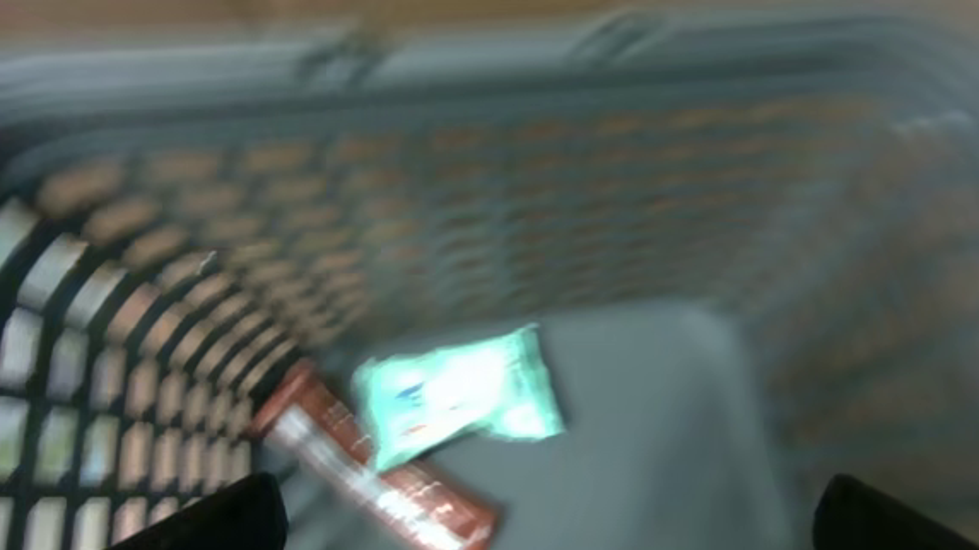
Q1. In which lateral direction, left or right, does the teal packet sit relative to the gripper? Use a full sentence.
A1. Relative to my fingers, the teal packet is on my left.

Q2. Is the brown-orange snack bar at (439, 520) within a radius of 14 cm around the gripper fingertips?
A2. Nope

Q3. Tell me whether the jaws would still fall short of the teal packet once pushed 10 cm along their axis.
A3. Yep

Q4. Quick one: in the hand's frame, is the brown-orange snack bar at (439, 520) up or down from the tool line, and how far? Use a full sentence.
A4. The up/down move of the end effector in its own frame that lines it up with the brown-orange snack bar at (439, 520) is 21.5 cm down.

